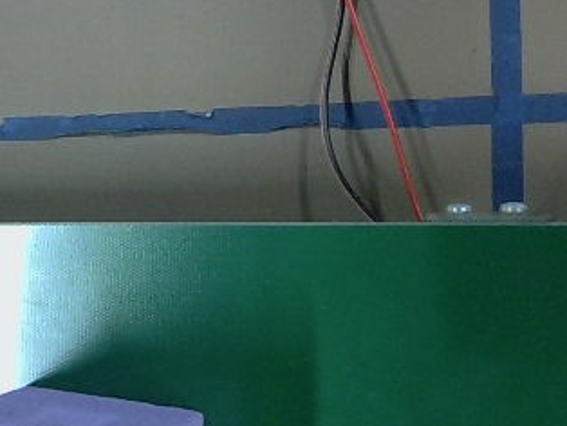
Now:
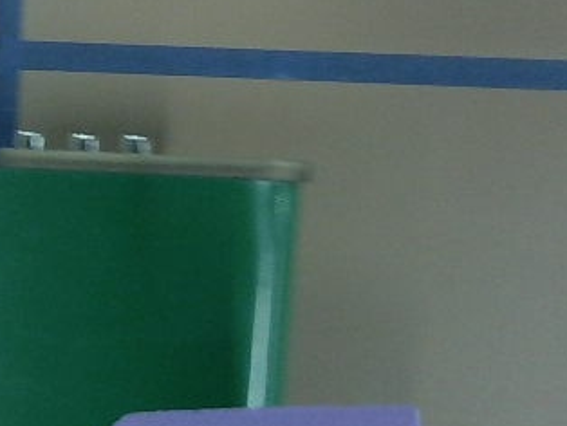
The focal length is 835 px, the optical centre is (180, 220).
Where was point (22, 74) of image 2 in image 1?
[526, 128]
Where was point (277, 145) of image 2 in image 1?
out of view
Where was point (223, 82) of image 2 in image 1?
out of view
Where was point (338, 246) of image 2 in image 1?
out of view
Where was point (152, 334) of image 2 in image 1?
out of view
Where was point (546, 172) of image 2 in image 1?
out of view
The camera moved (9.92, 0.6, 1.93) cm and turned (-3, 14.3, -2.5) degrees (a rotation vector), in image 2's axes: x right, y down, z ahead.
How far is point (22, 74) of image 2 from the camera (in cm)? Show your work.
Match in image 1: (526, 128)
Lens distortion: small
Without the rotation = (526, 128) rotated by (3, -14.3, 2.5) degrees = (306, 101)
Shift in x = 306 - 22 = 284 px
Pixels from centre = 306 - 180 = 126 px
Depth = (focal length * move right - pixels from centre * move ahead) / shift = (835 * 9.92 - 126 * 1.93) / 284 = (8283.2 - 243.18) / 284 = 8040.02 / 284 = 28.3 cm
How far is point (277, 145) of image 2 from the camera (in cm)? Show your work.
Match in image 1: out of view, so can't triangulate
Depth ≈ 28.0 cm
